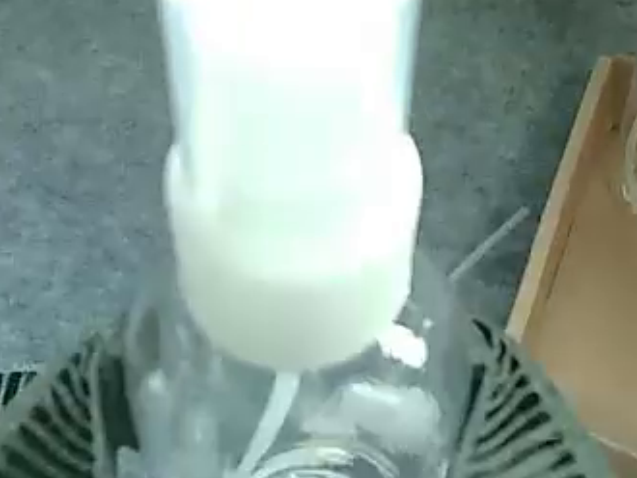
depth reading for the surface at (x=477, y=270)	33.3 cm
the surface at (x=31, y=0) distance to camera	46.2 cm
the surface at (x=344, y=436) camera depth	10.6 cm
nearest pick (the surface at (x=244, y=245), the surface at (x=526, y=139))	The surface at (x=244, y=245)
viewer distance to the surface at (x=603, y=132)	34.4 cm
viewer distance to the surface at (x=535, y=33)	39.6 cm
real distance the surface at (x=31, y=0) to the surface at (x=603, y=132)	30.5 cm
